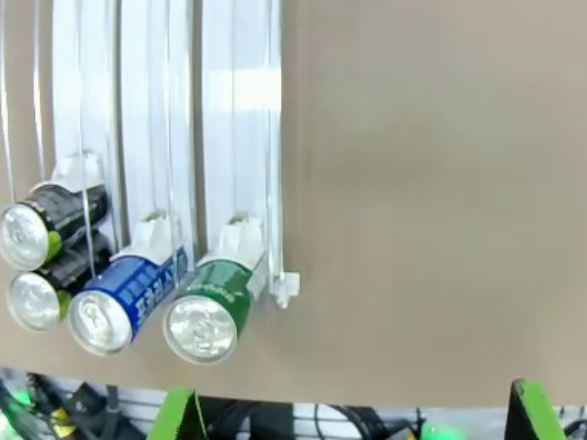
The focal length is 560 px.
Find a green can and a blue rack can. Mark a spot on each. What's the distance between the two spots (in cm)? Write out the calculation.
Green can: at (208, 316), depth ≈ 35.6 cm
Blue rack can: at (116, 303), depth ≈ 35.5 cm
Difference across the image ≈ 6.8 cm
Depth difference = 35.6 − 35.5 = 0.1 cm
Total distance = √(difference across the image² + depth difference²) = √(6.8² + 0.1²) = 6.8 cm
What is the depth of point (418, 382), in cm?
53.1
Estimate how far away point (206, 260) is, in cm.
42.3
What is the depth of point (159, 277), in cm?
41.9
